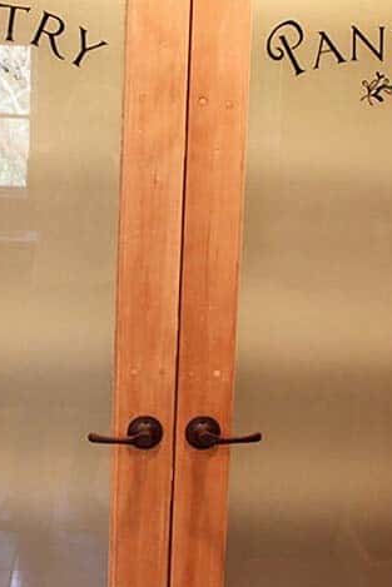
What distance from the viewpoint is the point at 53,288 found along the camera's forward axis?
4.76 ft

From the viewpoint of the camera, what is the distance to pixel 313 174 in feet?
4.86

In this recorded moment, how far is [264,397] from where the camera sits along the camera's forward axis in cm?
153

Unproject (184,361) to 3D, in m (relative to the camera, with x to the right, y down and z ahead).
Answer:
(-0.02, 0.14, 1.45)

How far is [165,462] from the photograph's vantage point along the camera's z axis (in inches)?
58.4

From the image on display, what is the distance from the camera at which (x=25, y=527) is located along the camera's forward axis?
151 cm

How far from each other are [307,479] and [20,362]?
2.17 ft

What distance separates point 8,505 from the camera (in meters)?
1.51

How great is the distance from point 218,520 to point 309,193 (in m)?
0.70

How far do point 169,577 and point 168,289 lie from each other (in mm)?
617

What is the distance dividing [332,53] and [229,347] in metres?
0.61

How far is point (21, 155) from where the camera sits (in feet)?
4.63

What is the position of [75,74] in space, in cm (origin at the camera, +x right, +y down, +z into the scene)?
(-23, -42, 139)

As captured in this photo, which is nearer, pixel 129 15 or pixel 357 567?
pixel 129 15

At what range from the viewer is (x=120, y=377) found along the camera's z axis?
1.45m

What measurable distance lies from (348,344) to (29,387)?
0.67 metres

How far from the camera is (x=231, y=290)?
4.76 ft

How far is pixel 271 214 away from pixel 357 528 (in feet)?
2.36

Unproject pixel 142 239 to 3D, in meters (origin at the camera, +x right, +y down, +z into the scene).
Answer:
(-0.11, -0.10, 1.41)
